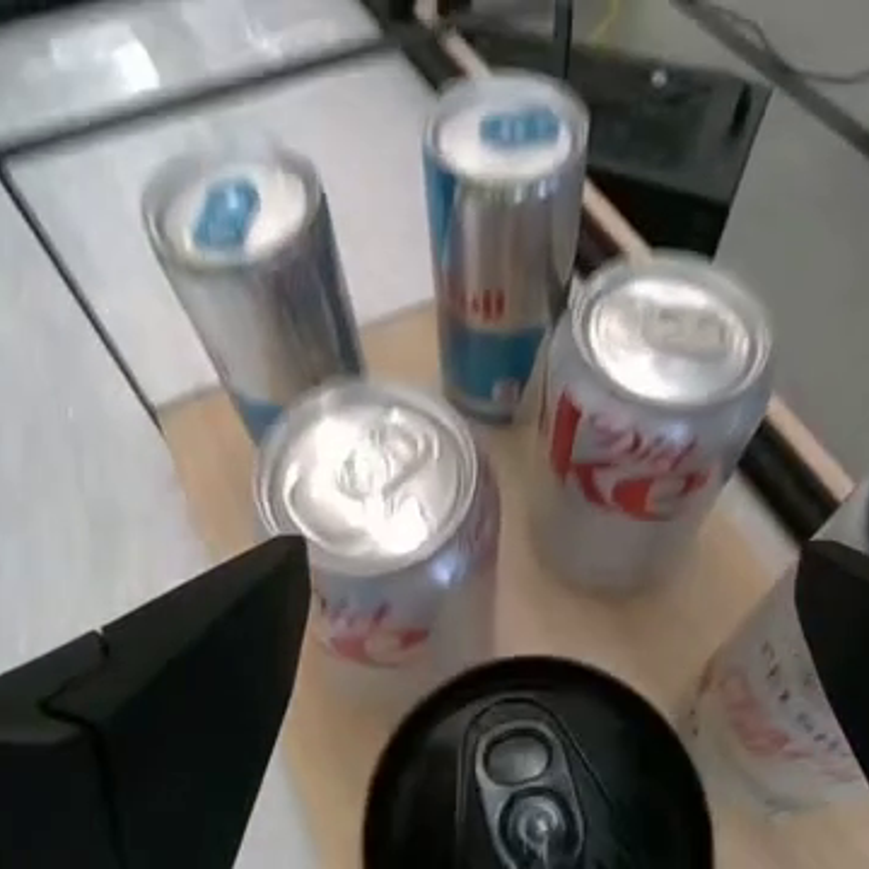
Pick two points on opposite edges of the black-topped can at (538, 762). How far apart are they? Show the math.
Actual size: about 4.8 cm
Endpoints: (380, 762), (689, 762)
Size in pixels = 689 - 380 = 309 px
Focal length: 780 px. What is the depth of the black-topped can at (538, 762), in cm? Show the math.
Distance from the camera = focal length * actual size / size in pixels = 780 * 4.8 / 309 = 12.1 cm
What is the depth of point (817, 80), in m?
2.099
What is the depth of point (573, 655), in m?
0.288
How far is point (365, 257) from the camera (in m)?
0.467
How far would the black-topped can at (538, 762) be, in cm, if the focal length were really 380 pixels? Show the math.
Distance from the camera = focal length * actual size / size in pixels = 380 * 4.8 / 309 = 5.9 cm
